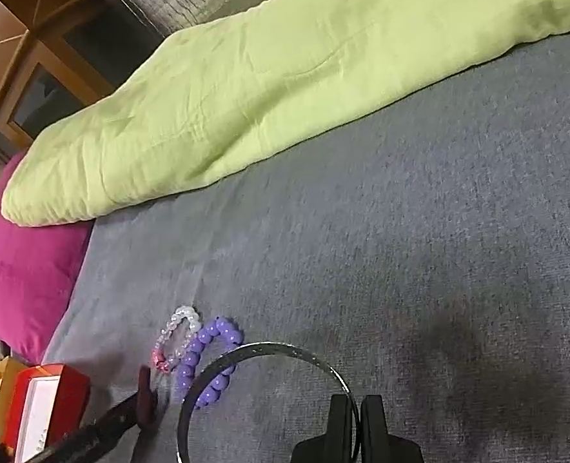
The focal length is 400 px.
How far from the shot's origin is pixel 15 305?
0.509m

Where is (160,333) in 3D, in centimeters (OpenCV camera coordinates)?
(-10.0, 7.6, 29.4)

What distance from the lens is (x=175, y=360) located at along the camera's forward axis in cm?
25.2

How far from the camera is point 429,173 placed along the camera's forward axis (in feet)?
0.679

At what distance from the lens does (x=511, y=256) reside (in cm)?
14.4

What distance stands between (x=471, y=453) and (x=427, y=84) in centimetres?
25.0

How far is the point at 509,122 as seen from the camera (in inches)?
7.64

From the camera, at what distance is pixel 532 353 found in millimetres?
114

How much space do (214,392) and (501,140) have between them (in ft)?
0.685

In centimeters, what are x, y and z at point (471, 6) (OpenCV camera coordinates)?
(12.2, -17.0, 23.1)

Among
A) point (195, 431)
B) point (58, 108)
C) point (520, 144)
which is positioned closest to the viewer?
point (520, 144)

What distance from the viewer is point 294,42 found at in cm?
31.7

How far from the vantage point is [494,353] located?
0.405 ft

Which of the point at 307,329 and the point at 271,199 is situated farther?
the point at 271,199

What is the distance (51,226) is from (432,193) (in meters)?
0.569

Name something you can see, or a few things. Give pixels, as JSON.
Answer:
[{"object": "thin silver bangle", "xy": [260, 350]}]

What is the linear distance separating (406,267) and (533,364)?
7.6 centimetres

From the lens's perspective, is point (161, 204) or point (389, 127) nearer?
point (389, 127)
